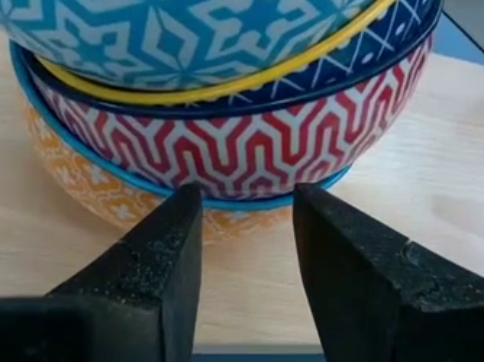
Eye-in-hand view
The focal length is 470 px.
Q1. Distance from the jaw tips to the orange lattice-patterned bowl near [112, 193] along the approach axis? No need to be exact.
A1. 2 centimeters

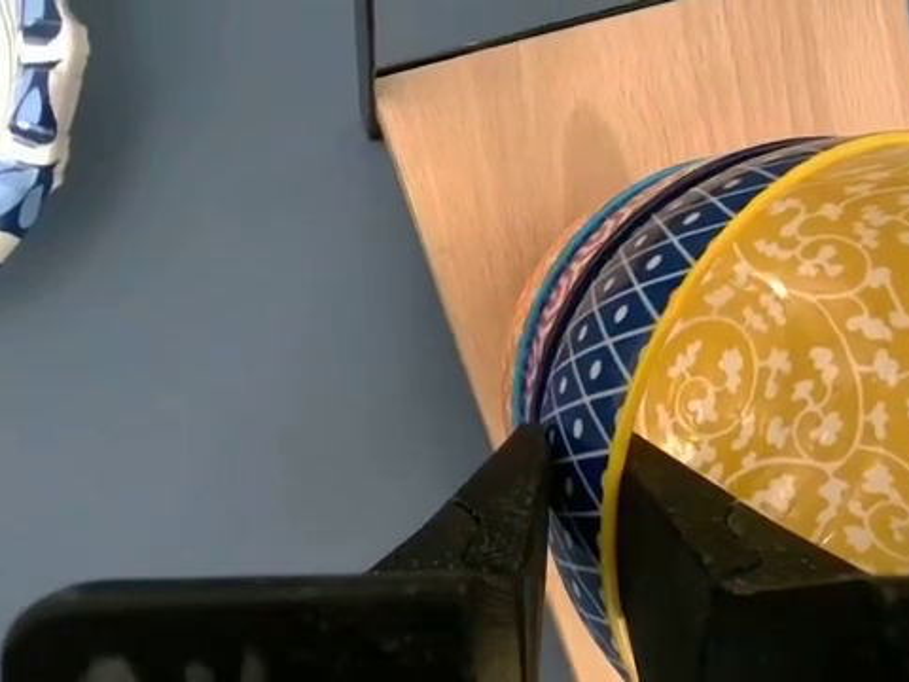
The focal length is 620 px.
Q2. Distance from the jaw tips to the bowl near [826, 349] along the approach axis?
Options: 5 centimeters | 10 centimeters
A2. 5 centimeters

